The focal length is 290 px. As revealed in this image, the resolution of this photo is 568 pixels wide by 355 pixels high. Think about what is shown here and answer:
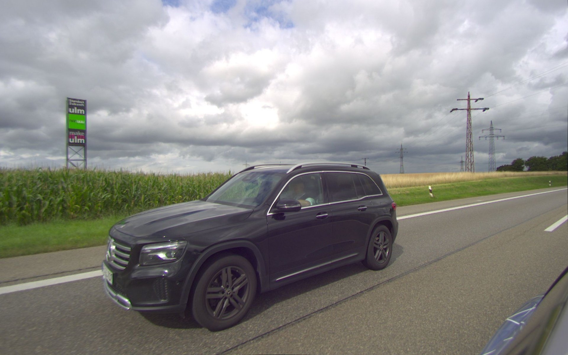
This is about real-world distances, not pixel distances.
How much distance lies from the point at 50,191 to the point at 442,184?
99.1ft

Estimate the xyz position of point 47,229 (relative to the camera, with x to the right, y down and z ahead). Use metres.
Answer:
(-6.26, 1.44, 7.88)

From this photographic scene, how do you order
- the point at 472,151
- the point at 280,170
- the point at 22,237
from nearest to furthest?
the point at 280,170 → the point at 22,237 → the point at 472,151

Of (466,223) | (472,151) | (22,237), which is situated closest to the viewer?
(22,237)

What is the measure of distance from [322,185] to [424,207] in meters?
11.1

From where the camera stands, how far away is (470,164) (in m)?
52.0

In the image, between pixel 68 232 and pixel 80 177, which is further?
pixel 80 177

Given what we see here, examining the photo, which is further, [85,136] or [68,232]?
[85,136]

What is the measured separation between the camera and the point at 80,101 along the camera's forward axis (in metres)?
73.9

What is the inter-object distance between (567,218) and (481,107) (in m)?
50.9

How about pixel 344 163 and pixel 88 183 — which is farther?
pixel 88 183

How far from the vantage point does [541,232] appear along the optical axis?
7.66m

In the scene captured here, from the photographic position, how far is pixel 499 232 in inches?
305

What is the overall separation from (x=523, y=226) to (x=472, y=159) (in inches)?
2056

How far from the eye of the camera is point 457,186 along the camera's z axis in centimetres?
2880

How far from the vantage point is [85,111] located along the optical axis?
74.7 m

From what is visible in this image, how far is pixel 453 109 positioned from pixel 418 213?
50.5 metres

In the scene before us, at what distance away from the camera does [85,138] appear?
2936 inches

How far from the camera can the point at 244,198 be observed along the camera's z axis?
479 centimetres

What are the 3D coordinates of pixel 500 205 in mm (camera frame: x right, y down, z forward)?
(10980, 1515, 14632)

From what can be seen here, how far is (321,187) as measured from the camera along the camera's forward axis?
14.9 ft

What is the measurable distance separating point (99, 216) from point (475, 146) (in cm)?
5869

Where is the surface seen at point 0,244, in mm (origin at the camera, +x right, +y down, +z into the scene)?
(-5540, 1337, 5819)
